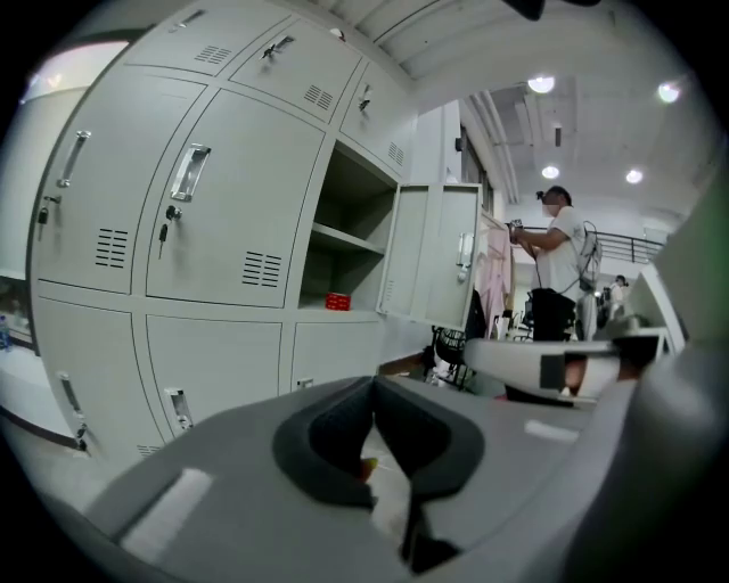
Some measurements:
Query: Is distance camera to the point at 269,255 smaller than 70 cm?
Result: Yes
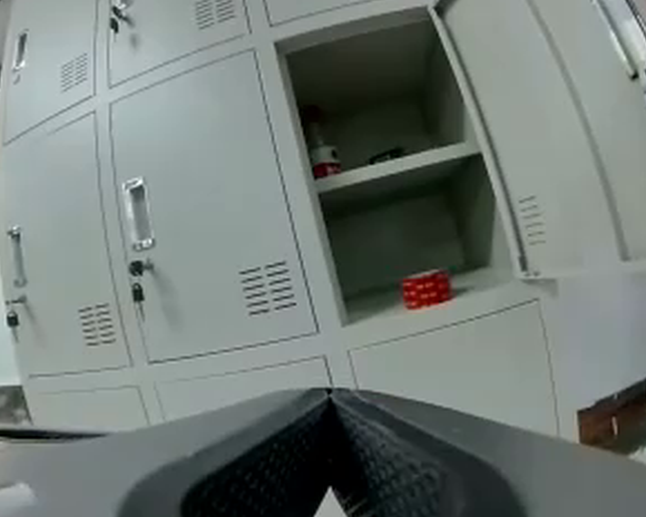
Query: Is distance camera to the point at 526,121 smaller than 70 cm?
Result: Yes
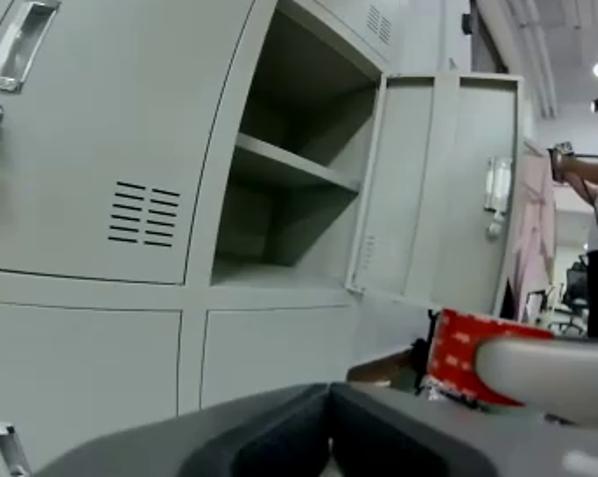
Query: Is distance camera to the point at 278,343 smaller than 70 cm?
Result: Yes
